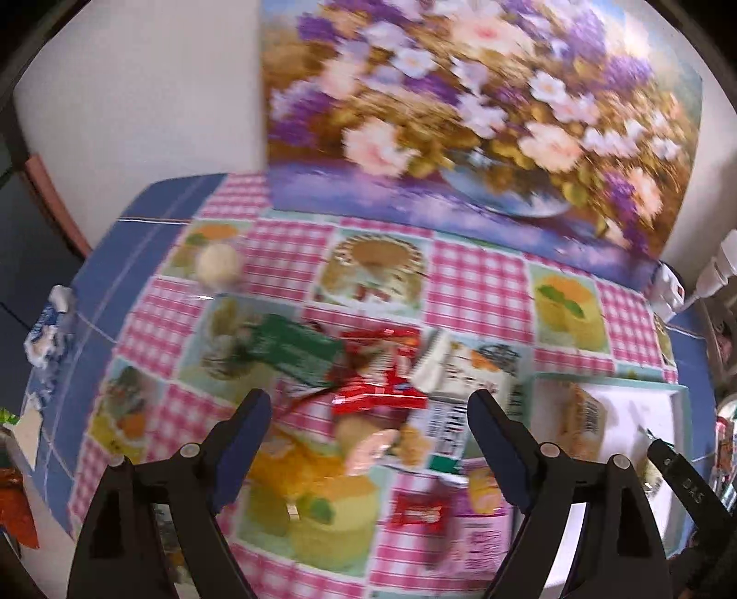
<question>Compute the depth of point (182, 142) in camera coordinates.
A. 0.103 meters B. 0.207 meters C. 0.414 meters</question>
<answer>C</answer>
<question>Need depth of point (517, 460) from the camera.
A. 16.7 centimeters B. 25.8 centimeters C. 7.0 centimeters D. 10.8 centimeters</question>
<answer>C</answer>
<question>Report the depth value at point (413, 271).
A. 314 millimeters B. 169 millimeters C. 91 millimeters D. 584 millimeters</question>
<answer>A</answer>
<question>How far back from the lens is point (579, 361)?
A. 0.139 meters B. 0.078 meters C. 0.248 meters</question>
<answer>C</answer>
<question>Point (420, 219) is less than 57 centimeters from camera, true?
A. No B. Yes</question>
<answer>B</answer>
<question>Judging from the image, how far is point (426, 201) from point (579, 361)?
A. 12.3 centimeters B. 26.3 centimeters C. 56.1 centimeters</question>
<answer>B</answer>
